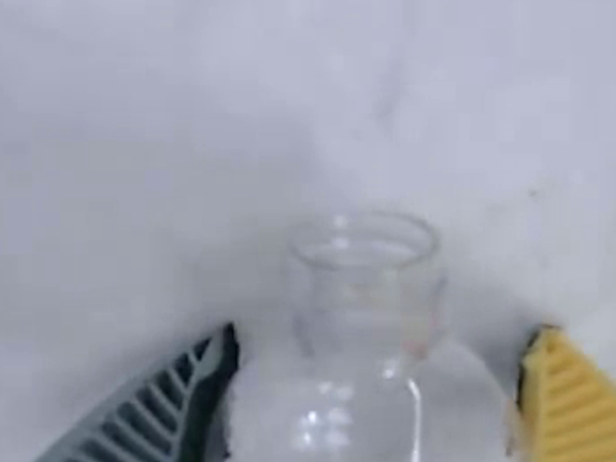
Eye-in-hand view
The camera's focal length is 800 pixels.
(1) What's the depth of point (x=331, y=149) in this frame? Measure in inches. Return JSON.
Solution: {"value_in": 4.3}
(2) How distant is point (x=147, y=291) from point (x=331, y=149)? Measure in inches. Return JSON.
Solution: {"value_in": 1.3}
(3) Camera-to-point (x=112, y=110) range? Measure in inches. Return JSON.
Solution: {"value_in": 4.2}
(4) Tell me the distance from the camera to point (x=2, y=206). Measure in inches. Return JSON.
Solution: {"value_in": 4.5}
